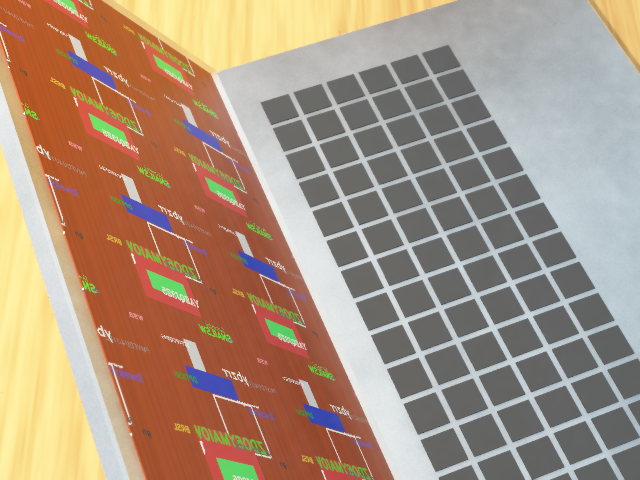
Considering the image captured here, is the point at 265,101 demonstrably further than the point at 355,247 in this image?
Yes

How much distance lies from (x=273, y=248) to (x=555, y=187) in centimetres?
15.4

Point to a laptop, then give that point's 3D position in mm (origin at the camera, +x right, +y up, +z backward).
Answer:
(338, 242), at (9, -1, -587)

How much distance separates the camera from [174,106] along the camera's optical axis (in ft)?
1.841

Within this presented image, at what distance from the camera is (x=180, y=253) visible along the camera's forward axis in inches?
18.44

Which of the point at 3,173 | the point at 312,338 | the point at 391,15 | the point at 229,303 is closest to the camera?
the point at 229,303

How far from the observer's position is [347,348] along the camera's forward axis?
55.7 centimetres

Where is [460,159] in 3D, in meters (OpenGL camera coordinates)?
(0.073, 0.042, -0.616)

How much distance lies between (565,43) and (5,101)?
1.143 ft

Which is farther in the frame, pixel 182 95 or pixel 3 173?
pixel 3 173

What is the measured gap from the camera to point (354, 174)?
610 millimetres

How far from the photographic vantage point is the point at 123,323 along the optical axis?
0.398 meters

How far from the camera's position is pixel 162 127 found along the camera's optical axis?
1.747 feet

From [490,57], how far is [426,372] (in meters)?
0.198

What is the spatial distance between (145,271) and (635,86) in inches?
12.93

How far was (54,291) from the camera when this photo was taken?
38.3 cm

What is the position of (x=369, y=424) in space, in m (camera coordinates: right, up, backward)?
(0.022, -0.082, -0.527)

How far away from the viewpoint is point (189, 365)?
0.419 m
